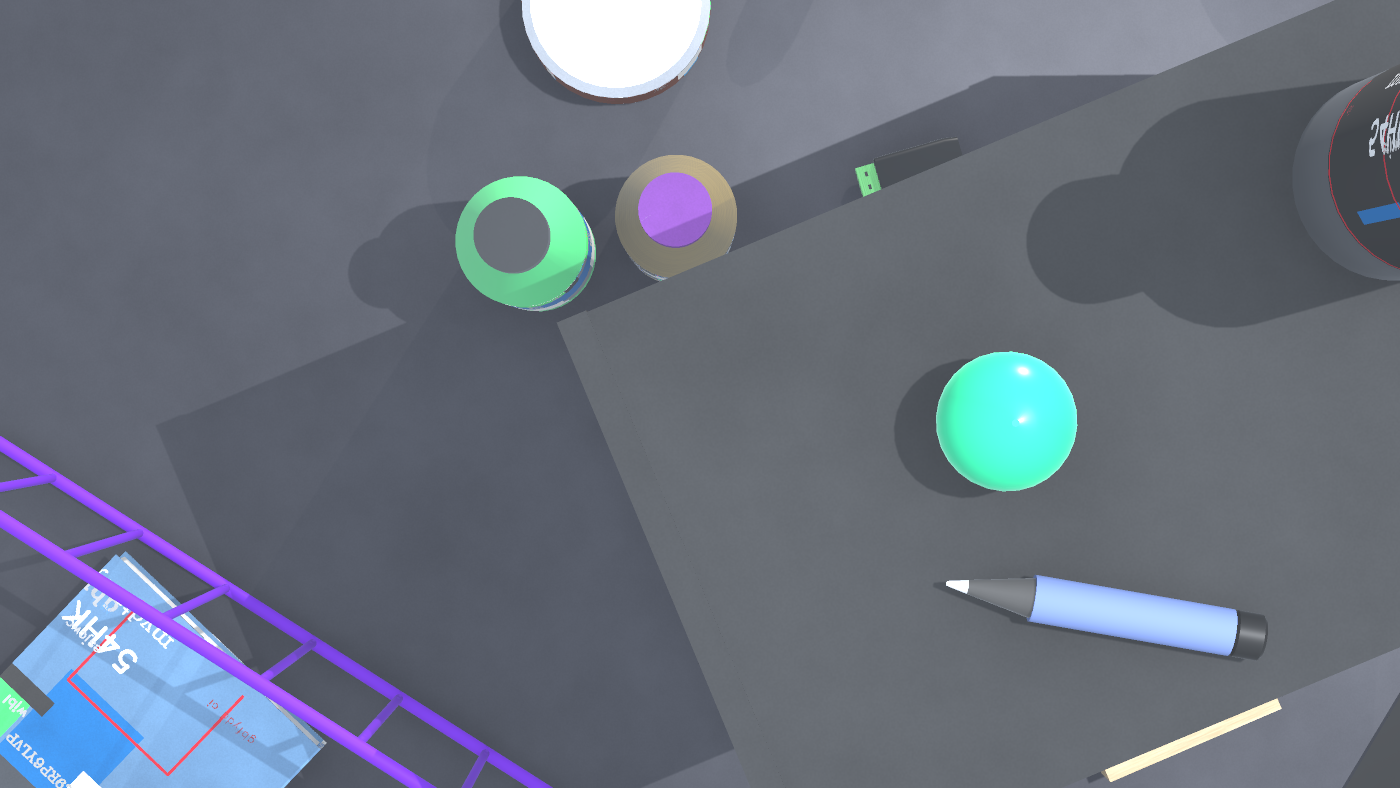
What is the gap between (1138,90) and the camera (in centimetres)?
70.4

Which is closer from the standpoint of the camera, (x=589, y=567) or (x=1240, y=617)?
(x=1240, y=617)

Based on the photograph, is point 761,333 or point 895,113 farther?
point 895,113

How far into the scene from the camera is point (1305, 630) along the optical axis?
2.316 ft

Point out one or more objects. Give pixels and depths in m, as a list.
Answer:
- ball [1006, 421]: 0.665 m

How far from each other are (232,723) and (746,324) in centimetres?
48.7

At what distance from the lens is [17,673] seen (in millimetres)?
1099

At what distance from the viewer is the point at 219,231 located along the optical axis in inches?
43.94

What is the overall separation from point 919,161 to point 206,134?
1.083ft

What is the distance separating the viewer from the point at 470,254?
99.0 centimetres

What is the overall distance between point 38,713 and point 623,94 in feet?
1.274

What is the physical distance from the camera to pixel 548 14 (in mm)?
1080

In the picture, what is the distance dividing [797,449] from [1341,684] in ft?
1.668

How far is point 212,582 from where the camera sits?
3.646ft

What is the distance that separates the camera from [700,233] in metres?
0.974

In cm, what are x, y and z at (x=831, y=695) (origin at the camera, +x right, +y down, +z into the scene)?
(3.9, 8.8, 70.6)

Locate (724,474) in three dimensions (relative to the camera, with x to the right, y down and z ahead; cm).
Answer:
(0.7, 2.4, 70.5)

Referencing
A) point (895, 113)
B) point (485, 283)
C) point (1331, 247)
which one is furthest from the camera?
point (895, 113)
